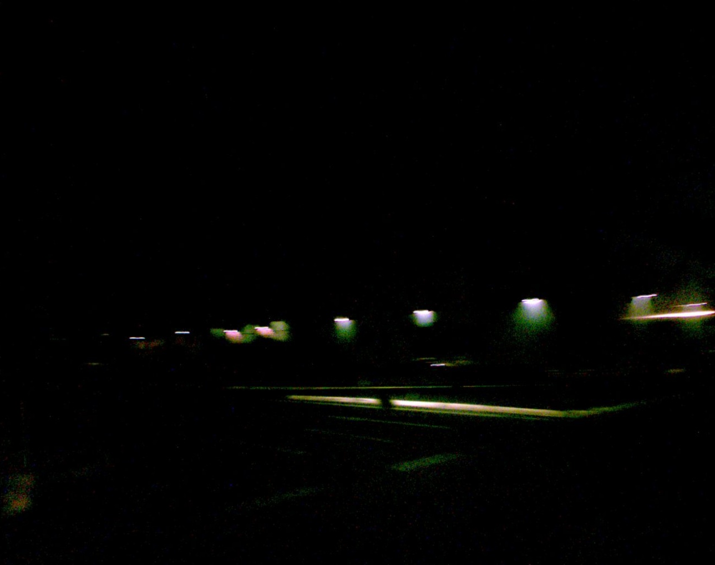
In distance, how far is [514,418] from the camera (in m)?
12.5

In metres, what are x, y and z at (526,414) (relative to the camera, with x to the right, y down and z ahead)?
(4.50, 3.31, 13.06)

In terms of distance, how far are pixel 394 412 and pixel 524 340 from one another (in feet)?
107

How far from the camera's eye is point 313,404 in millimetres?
18101

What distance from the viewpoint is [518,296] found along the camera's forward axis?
4487 cm

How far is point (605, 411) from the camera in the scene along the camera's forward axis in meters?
13.0

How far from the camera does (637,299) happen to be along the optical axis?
139 ft

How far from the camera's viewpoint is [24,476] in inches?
321

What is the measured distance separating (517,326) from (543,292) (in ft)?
12.0

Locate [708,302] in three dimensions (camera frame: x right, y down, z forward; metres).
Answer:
(43.66, 2.39, 62.74)

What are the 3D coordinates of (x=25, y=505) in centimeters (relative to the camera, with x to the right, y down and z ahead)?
(-412, 283, 684)

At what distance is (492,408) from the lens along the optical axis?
14.1 metres

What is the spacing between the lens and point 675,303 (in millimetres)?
51849

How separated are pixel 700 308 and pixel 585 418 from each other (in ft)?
194

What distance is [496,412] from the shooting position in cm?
1366
